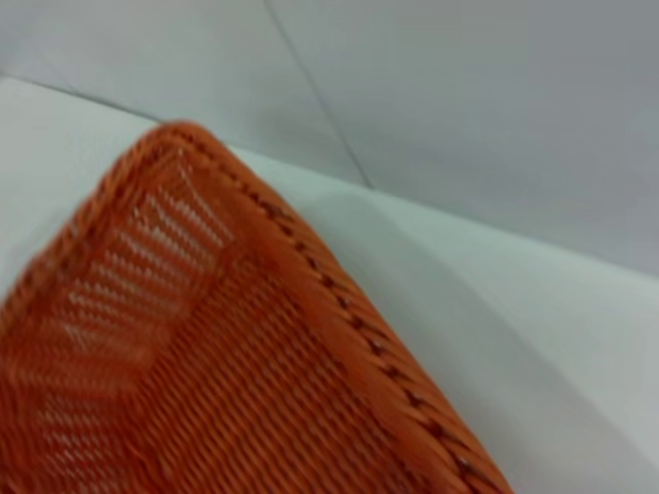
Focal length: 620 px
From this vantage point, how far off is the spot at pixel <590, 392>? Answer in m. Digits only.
0.289
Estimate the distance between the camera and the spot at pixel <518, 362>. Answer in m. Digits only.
0.309
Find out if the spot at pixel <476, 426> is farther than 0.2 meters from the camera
yep
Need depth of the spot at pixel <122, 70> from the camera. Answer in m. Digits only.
0.497
